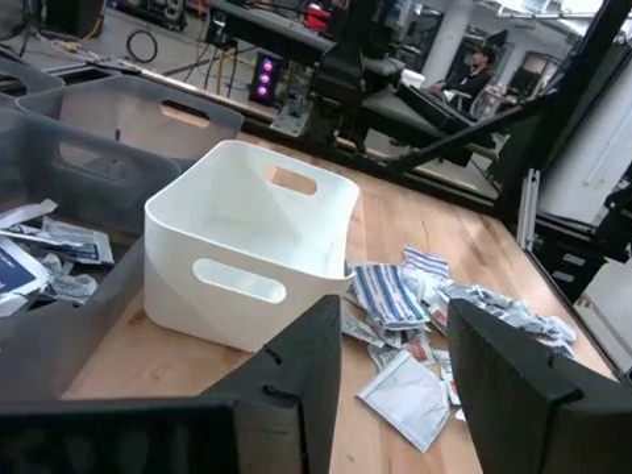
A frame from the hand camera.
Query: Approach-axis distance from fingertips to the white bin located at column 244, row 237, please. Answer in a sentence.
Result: To be level with the white bin located at column 244, row 237, the gripper must still advance 318 mm.
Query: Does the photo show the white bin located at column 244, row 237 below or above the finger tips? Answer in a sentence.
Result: In the photo, the white bin located at column 244, row 237 is above the finger tips.
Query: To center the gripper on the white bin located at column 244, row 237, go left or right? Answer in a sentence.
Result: The white bin located at column 244, row 237 is positioned to the gripper's left.
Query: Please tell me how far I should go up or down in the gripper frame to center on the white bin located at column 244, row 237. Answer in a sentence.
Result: The up/down move of the end effector in its own frame that lines it up with the white bin located at column 244, row 237 is 91 mm down.
